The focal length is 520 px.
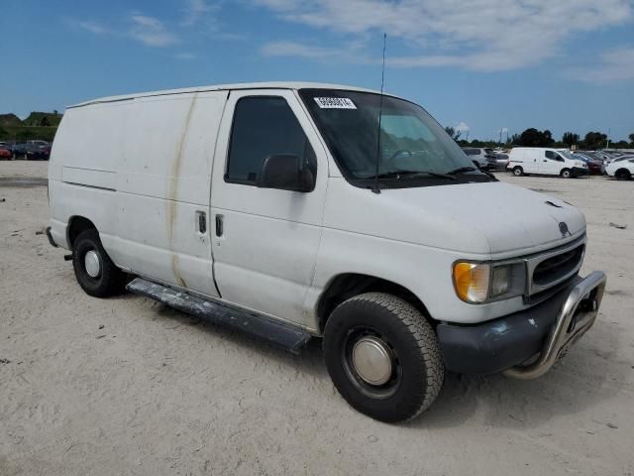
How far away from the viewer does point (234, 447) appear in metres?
3.07

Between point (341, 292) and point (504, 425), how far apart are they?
4.45ft

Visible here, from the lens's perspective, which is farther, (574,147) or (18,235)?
(574,147)

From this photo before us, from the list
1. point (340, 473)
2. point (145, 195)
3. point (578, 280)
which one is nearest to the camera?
point (340, 473)

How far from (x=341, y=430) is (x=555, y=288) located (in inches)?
65.2

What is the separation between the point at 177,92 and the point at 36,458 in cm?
296

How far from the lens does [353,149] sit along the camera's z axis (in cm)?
350

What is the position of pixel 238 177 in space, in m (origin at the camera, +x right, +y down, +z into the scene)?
(-0.59, -0.46, 3.91)

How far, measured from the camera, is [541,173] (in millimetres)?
29672

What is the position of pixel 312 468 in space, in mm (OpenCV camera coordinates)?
(-25, 1282, 2904)

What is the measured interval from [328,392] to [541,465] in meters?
1.43

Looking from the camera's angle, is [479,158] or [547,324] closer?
[547,324]

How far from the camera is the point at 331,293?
354 centimetres

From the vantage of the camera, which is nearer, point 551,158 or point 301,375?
point 301,375

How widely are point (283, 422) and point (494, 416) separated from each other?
55.1 inches

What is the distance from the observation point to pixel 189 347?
14.5 feet

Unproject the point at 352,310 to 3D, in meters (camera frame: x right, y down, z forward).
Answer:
(0.22, 0.46, 3.30)

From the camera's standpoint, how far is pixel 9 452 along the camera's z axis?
2975mm

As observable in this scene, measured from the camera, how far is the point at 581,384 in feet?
12.7

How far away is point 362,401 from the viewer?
337 centimetres

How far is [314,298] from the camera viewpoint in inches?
139

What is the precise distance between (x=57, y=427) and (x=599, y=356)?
4.12 metres

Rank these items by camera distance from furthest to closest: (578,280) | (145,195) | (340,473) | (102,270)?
1. (102,270)
2. (145,195)
3. (578,280)
4. (340,473)
